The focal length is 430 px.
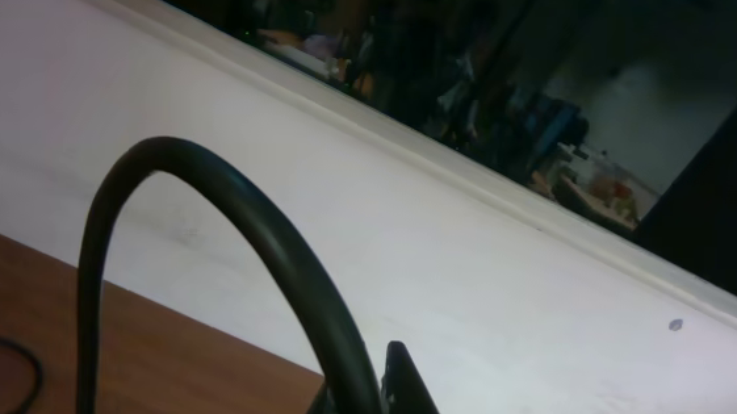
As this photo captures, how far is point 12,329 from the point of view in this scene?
1.686ft

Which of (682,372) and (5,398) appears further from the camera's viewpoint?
(682,372)

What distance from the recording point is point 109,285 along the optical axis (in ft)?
2.06

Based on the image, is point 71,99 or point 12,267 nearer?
point 71,99

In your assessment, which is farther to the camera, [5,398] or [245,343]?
[245,343]

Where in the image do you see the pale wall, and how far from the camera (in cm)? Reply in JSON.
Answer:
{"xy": [488, 302], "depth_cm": 57.8}

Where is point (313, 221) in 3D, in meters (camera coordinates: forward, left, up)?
(0.559, 0.071, -0.019)

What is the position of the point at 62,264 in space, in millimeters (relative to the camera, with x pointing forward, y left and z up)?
(622, 440, -83)

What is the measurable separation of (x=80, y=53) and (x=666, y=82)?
99.8 centimetres

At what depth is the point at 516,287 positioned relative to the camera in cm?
56.4

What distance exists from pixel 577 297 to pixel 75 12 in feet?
2.31

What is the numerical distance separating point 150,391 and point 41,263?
0.26m

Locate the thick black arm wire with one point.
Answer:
(223, 191)

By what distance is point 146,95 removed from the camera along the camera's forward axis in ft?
1.71

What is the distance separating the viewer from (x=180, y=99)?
20.37 inches

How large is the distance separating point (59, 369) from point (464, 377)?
0.52m

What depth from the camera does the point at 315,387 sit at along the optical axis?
2.090ft

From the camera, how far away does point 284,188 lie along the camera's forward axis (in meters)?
0.55

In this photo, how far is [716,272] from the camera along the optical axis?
2.060ft
